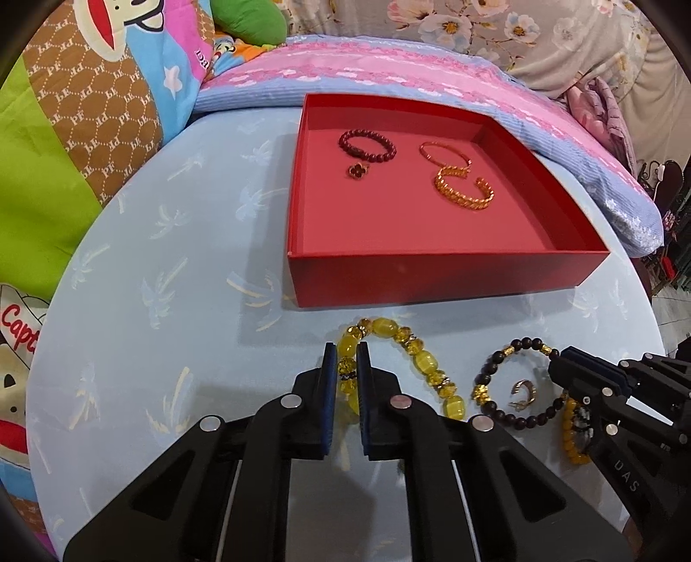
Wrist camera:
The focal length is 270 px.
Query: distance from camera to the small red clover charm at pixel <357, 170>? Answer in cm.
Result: 22.0
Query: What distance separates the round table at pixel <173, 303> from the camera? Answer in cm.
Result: 14.8
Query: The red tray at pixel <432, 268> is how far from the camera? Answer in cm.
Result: 12.6
